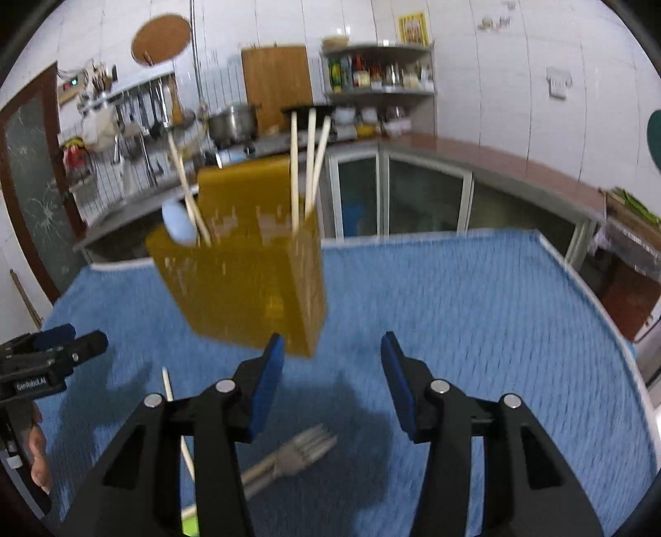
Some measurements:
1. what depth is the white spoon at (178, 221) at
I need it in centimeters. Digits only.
22.4
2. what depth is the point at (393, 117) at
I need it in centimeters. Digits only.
147.8
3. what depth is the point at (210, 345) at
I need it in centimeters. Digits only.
25.3
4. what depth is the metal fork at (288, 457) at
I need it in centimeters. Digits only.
15.5
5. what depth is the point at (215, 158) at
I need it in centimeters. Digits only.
90.1
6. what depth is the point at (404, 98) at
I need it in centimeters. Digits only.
145.4
